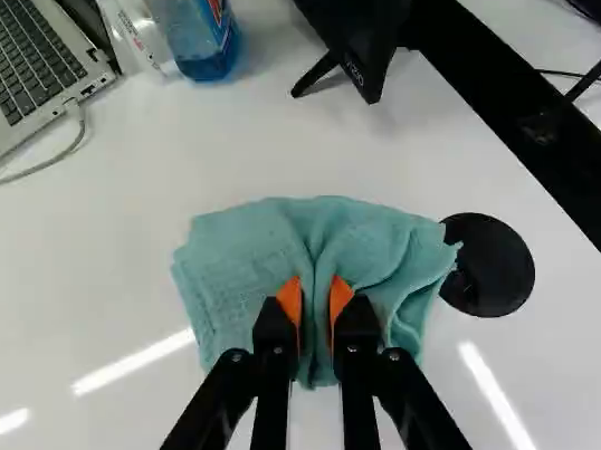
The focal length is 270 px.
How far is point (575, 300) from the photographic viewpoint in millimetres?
192

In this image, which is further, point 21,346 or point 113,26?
point 113,26

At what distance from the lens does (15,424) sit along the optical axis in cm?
19.5

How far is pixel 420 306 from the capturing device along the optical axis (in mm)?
172

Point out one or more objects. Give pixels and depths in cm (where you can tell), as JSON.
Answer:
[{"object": "open laptop", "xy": [29, 59], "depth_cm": 34.1}, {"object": "green towel", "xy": [241, 264], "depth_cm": 20.5}, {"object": "pale cable", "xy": [50, 164]}, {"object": "black stand", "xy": [317, 73], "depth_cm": 27.8}, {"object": "round black disc", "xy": [492, 276], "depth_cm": 20.6}, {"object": "white counter", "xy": [113, 242], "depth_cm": 25.0}]

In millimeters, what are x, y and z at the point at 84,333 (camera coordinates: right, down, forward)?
(-177, 89, 219)

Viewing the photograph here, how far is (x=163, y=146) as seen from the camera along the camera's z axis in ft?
0.941

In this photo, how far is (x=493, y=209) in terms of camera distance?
228mm

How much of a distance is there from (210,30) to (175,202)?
0.169 meters

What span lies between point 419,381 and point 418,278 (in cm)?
8.5

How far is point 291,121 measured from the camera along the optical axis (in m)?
0.285

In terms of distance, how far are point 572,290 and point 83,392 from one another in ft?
1.282

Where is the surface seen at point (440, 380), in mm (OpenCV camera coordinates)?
(102, 113, 181)

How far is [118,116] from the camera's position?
1.010ft

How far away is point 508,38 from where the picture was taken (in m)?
0.296

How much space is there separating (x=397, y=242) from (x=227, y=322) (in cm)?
13.7

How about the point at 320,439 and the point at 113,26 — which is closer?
the point at 320,439

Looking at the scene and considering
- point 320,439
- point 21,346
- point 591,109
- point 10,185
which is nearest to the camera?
point 320,439
